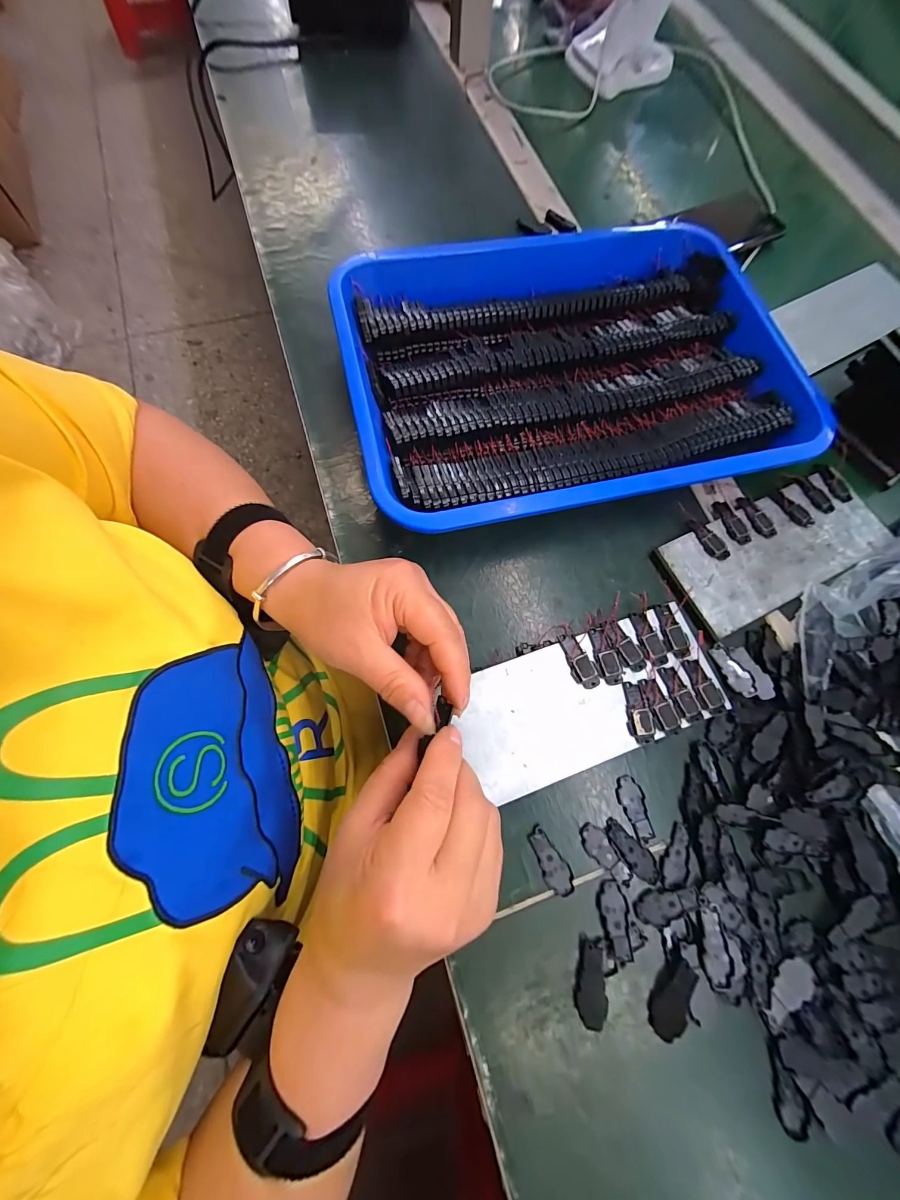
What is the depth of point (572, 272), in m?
0.309
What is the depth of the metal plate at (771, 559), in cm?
30.8
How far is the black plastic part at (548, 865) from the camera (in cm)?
24.4
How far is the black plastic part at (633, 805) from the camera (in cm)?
25.5
